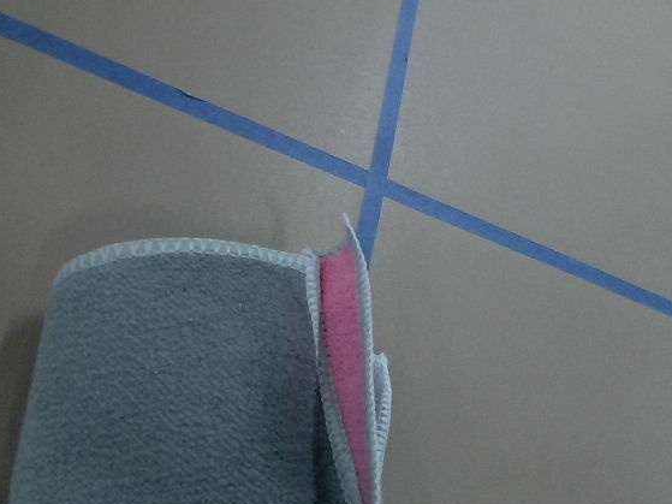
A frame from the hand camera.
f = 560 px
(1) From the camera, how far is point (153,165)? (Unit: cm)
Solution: 23.6 cm
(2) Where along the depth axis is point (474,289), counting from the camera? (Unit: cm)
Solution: 28.3 cm
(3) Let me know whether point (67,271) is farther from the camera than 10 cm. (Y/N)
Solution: Y
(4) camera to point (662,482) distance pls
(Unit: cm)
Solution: 29.4 cm
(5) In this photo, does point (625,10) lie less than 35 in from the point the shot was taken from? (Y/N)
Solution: Y
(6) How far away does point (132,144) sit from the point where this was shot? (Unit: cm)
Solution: 23.5 cm
